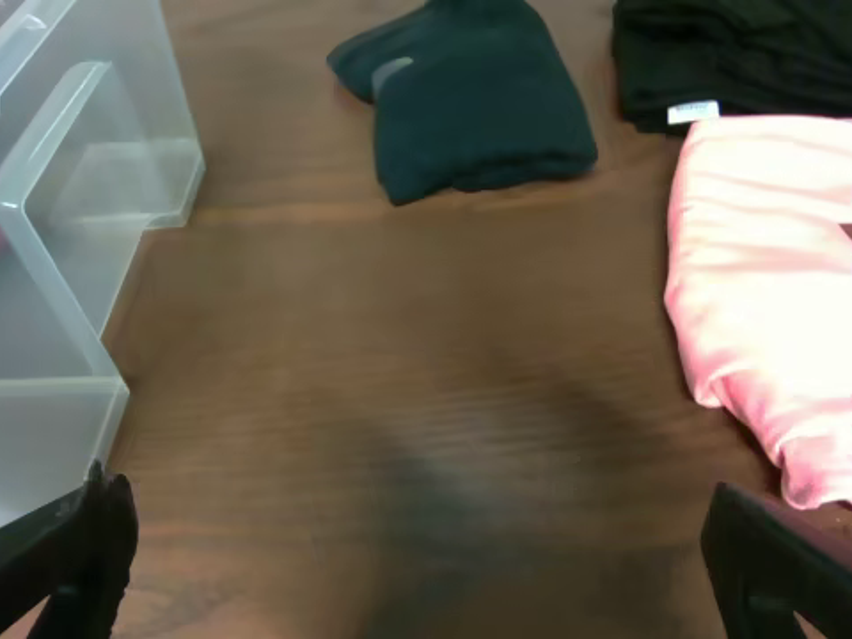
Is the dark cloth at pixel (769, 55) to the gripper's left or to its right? Right.
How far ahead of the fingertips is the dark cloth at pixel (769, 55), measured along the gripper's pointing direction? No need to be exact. Roughly 10 in.
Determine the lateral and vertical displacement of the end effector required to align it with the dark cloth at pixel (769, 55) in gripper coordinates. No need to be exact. Right 7 in; up 3 in.
